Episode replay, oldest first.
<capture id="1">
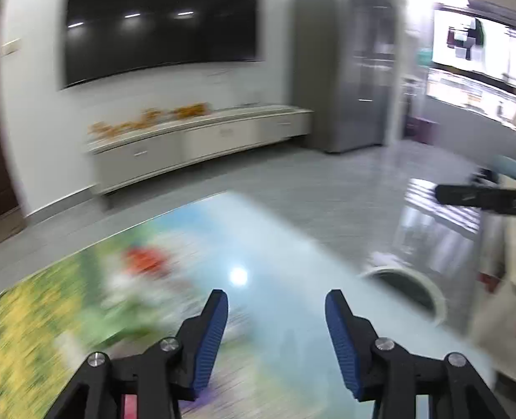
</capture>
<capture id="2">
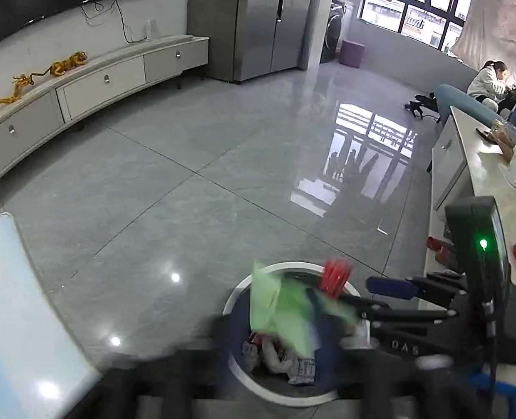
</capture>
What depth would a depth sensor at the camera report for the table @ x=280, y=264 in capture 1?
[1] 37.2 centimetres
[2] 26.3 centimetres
[1] 37.2 centimetres
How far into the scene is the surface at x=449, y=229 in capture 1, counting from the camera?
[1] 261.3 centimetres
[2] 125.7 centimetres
[2] 125.7 centimetres
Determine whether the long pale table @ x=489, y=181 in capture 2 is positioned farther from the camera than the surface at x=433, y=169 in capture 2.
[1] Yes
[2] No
[2] No
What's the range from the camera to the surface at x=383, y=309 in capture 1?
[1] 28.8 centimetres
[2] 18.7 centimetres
[1] 28.8 centimetres
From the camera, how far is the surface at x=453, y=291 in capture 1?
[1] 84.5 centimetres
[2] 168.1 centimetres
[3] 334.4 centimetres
[1] 84.5 centimetres
